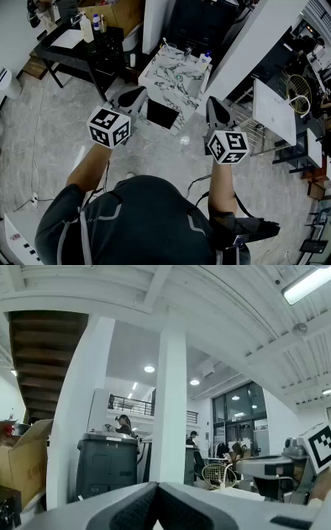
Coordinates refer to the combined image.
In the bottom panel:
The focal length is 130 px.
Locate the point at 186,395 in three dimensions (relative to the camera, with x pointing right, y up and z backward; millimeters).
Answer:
(181, 17, -1116)

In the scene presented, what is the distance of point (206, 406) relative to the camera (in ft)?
23.060

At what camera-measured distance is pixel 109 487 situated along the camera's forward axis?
0.833 meters

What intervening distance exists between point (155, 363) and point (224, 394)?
4143mm

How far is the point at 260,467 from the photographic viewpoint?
6.53 inches

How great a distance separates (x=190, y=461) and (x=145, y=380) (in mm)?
5863

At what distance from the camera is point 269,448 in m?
4.100

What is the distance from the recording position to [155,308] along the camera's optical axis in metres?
1.436

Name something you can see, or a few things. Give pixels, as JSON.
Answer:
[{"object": "cardboard box", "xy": [15, 451]}]

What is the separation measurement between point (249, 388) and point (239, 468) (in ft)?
22.430

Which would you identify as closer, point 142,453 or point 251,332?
point 142,453

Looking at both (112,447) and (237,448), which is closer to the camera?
(112,447)

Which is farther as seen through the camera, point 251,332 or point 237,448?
point 237,448

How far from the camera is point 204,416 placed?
685.1 cm

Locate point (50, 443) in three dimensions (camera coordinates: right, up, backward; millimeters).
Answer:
(-895, -323, -719)

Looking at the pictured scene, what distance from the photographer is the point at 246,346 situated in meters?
1.943

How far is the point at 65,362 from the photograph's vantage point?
1653 millimetres

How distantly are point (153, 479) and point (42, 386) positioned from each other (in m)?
2.395
